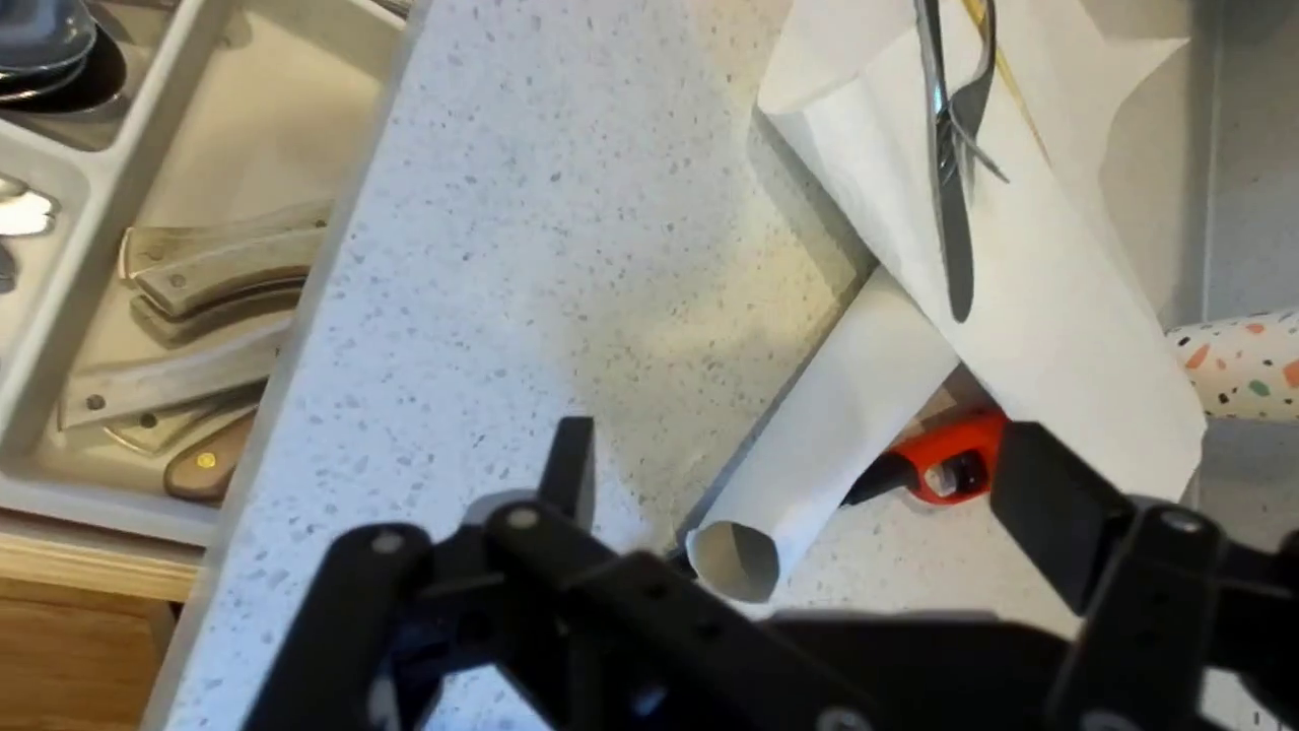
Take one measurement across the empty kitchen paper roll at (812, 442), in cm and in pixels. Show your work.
Actual span ≈ 3.9 cm
Opposite edges: (774, 412), (856, 477)
Apparent span = √((856 - 774)² + (477 - 412)²) = 105 px
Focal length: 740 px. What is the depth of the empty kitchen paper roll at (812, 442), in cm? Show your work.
Distance from the camera = focal length × actual span / apparent span = 740 × 3.9 / 105 = 27.5 cm
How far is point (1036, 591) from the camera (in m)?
0.43
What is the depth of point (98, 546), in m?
0.24
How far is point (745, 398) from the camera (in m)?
0.30
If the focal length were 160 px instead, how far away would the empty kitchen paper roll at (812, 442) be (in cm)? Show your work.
Distance from the camera = focal length × actual span / apparent span = 160 × 3.9 / 105 = 5.9 cm
